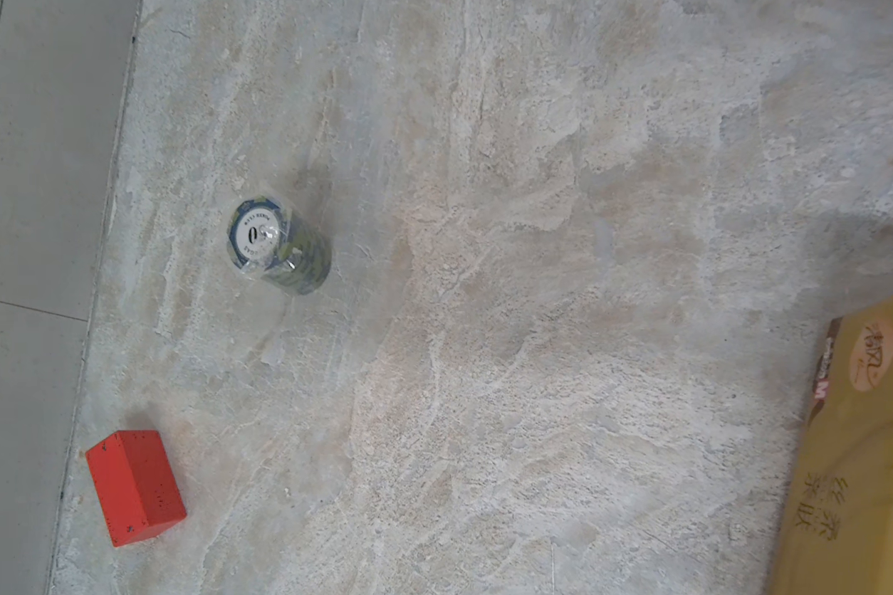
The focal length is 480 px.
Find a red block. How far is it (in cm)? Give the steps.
Position in the image: (134, 487)
Edge pixels: (117, 431), (152, 538)
Span in pixels = √((152 − 117)² + (538 − 431)²) = 113 px
Real span ≈ 6.2 cm
Depth = focal length × real span ÷ span in pixels = 480 × 6.2 ÷ 113 = 26.3 cm
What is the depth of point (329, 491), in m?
0.27
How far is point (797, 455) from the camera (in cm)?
21.8
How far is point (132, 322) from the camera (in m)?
0.32
